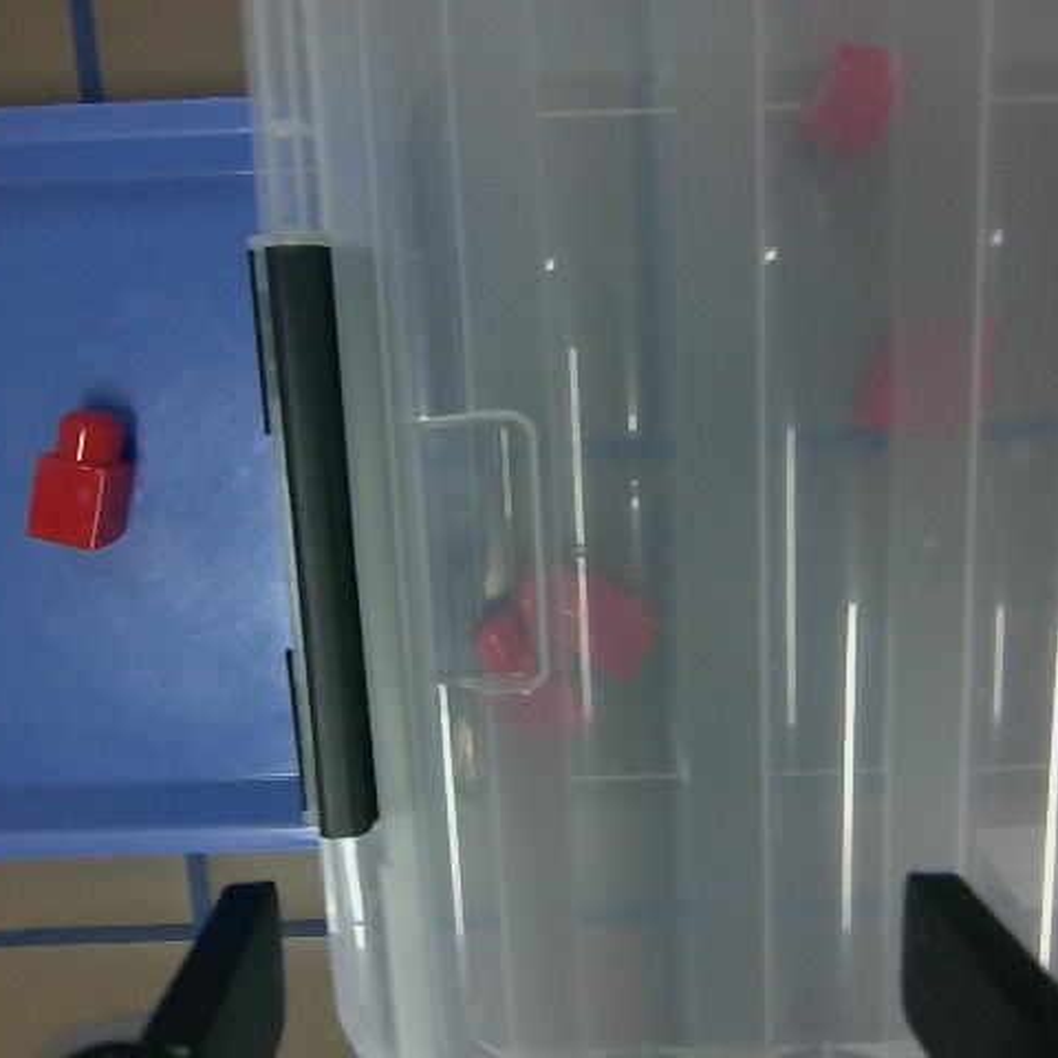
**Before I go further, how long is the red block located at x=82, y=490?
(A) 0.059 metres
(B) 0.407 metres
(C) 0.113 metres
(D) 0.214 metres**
A

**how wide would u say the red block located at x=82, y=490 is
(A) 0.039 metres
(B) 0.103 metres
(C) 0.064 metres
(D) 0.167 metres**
A

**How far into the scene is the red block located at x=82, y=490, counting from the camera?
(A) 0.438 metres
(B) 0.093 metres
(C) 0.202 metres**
A

